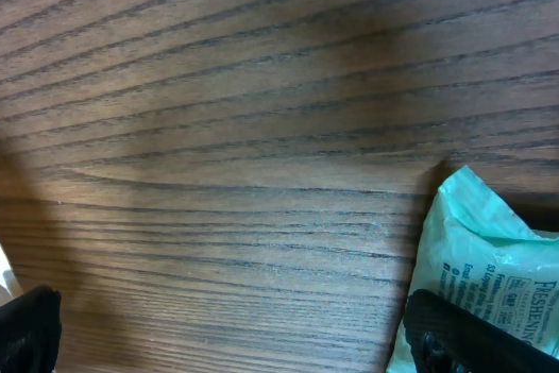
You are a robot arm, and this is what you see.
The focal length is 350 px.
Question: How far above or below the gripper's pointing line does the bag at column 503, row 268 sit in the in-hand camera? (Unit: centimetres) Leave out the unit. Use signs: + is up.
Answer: +1.4

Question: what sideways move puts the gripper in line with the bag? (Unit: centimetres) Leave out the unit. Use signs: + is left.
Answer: -6.8

